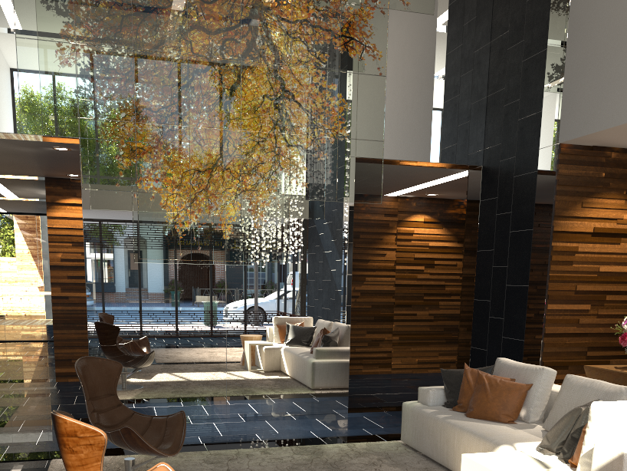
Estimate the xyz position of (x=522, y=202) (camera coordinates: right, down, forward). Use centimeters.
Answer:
(214, -32, 712)

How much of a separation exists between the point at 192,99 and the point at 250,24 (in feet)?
2.68

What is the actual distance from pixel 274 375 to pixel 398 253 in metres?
4.23

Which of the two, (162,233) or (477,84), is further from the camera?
(477,84)

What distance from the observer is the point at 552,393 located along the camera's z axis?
5094 mm

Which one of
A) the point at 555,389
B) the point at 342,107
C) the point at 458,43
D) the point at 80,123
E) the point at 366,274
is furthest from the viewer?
the point at 366,274

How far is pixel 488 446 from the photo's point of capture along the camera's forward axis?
176 inches

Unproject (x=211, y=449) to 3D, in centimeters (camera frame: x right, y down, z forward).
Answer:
(-91, 186, 561)

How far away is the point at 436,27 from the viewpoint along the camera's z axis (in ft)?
25.8

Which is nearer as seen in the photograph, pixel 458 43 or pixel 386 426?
pixel 386 426

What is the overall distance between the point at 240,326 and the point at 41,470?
270 centimetres

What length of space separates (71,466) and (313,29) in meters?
4.76

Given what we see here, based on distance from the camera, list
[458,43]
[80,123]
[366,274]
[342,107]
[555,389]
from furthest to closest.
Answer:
[366,274]
[458,43]
[342,107]
[80,123]
[555,389]

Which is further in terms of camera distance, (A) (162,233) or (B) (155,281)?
(B) (155,281)

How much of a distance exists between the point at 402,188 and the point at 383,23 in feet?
11.6

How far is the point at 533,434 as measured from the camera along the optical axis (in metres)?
4.63

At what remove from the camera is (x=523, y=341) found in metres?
6.83

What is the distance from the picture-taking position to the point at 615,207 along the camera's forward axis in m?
6.78

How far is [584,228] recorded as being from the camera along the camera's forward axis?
21.9 feet

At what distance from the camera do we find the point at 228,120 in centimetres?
622

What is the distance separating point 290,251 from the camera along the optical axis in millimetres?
7264

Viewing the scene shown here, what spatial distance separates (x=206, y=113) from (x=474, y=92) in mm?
3282

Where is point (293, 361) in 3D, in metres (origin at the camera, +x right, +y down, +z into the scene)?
(-0.22, 1.36, 7.20)
